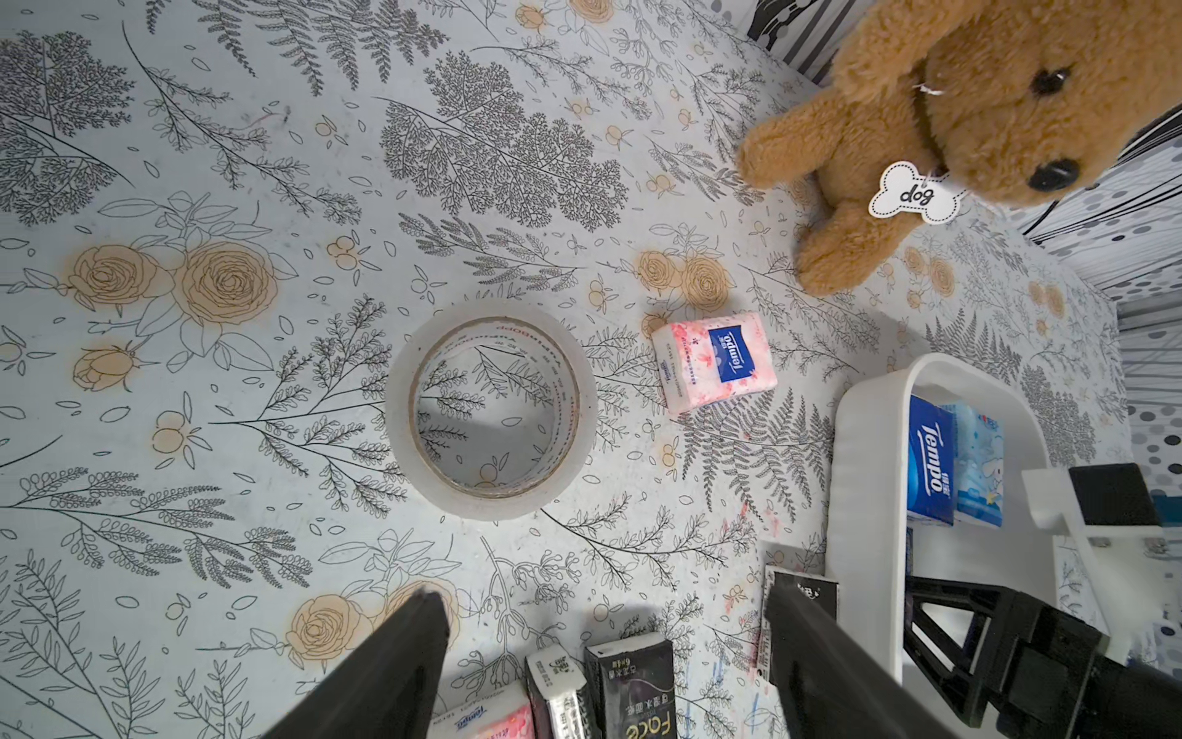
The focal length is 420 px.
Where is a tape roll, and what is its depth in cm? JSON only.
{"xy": [490, 386], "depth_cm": 23.9}
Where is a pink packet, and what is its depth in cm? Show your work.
Position in the image: (711, 352)
Opposite edges: (659, 373), (768, 345)
Apparent span = √((768 − 659)² + (373 − 345)²) = 113 px
True span ≈ 7.7 cm
Distance = focal length × true span ÷ apparent span = 420 × 7.7 ÷ 113 = 28.6 cm
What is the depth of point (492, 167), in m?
0.262
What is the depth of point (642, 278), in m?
0.289
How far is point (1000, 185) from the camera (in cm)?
22.1
